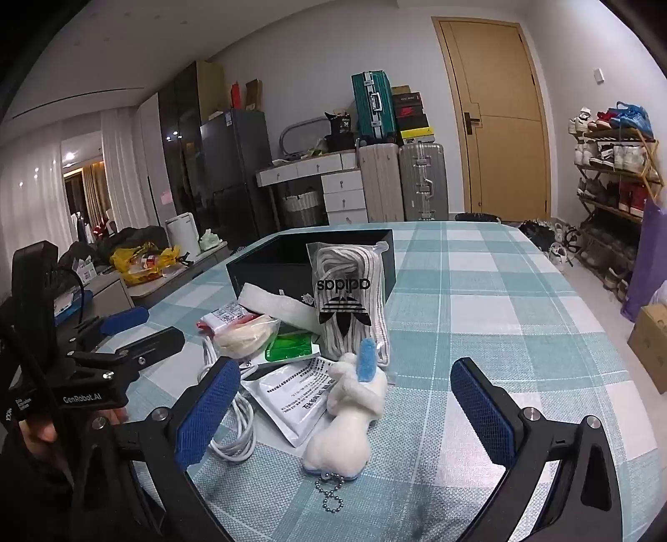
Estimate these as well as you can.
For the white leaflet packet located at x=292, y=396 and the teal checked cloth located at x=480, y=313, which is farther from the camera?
My answer is the teal checked cloth.
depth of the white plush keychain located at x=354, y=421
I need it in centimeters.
It's about 14.3 cm away.
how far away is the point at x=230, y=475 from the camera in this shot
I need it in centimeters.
The point at x=230, y=475 sits about 12.5 cm away.
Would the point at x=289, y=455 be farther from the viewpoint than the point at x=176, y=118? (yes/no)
no
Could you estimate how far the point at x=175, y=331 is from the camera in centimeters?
15.0 cm from the camera.
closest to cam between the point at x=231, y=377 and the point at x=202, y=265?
Looks like the point at x=231, y=377.
